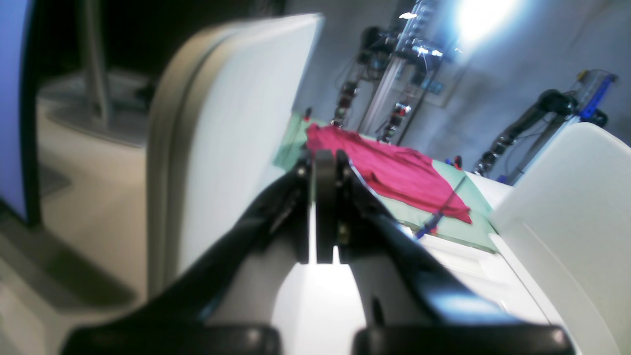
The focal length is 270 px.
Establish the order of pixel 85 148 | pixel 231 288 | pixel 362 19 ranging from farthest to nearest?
pixel 362 19
pixel 85 148
pixel 231 288

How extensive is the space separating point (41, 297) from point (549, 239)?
47.29 inches

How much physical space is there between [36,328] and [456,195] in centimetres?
121.4

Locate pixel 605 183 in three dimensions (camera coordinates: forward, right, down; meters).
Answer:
(0.691, 0.748, 0.007)

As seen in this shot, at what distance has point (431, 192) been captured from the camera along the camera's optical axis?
1054 millimetres

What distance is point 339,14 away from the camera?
166.2 centimetres

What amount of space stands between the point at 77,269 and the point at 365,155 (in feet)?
3.12

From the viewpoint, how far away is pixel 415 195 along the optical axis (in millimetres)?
1005

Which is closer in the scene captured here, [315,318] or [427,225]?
[315,318]

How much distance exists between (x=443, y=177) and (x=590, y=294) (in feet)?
2.10

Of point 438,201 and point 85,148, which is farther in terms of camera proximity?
point 438,201

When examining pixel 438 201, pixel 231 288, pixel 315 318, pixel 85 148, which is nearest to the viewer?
pixel 231 288

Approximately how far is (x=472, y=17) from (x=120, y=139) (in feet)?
4.88

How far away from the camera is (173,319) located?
49 millimetres

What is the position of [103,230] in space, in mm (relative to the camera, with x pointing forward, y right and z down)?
(549, -449, 103)

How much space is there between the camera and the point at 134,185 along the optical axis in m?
0.67

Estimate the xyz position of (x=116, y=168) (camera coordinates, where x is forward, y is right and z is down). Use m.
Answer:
(0.704, -0.540, -0.032)

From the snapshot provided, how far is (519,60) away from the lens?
1.91m

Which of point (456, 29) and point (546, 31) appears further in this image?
point (546, 31)

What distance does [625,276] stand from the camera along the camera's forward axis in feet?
2.00

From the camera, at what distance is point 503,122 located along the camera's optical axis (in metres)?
2.14

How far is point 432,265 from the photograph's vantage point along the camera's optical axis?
2.45 inches

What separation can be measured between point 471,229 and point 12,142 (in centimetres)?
111.2
